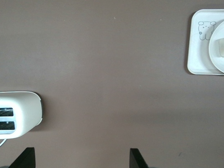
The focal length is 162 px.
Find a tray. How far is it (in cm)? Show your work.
Location: (199, 50)
Edge pixels: (205, 9), (205, 74)
Span in the image = 74 − 9 = 65 px
True span ≈ 22.3 cm
Depth = focal length × true span ÷ span in the image = 162 × 22.3 ÷ 65 = 55.6 cm
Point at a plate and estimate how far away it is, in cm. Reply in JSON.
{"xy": [216, 60], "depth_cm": 57.4}
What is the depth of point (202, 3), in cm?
55.9
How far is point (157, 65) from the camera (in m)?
0.590
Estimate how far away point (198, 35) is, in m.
0.566
